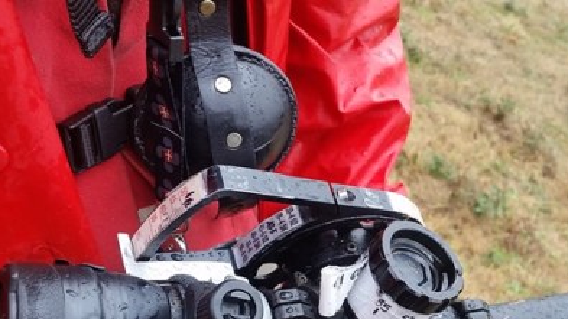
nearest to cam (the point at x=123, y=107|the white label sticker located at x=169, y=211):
white label sticker located at x=169, y=211
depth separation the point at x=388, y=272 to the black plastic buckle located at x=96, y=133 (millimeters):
122
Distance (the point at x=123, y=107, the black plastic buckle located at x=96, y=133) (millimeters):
27
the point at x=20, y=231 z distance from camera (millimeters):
779
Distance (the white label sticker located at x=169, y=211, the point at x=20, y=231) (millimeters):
113
